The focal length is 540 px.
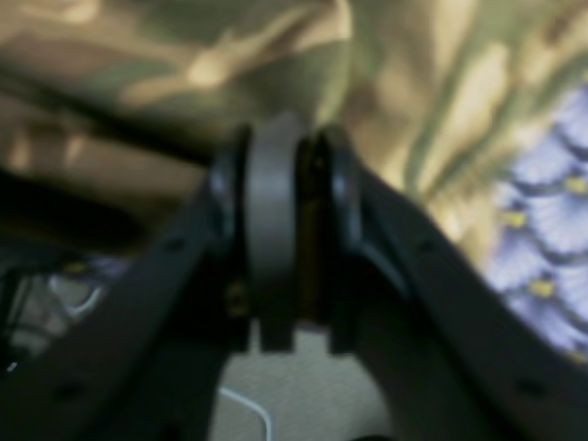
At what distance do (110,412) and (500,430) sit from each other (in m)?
0.04

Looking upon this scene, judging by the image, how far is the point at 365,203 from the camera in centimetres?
9.4

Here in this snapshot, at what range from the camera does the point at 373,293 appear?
90 mm

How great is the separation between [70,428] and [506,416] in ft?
0.14

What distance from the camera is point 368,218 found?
0.303ft

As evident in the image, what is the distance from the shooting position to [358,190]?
96mm

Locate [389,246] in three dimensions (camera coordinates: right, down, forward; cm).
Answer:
(1.5, 0.4, 8.5)

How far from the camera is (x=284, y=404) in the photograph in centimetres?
91.2

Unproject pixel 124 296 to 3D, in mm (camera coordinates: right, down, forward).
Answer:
(-23, 10, 74)

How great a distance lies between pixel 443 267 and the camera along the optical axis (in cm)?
7.8

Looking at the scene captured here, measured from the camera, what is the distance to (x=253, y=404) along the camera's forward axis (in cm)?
90.3

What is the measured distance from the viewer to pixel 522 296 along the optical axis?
7.62 inches

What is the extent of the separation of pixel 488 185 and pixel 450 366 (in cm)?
13.0

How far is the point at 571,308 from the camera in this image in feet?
0.64

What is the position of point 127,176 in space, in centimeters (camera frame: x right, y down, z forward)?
(-4.6, -1.2, 15.0)
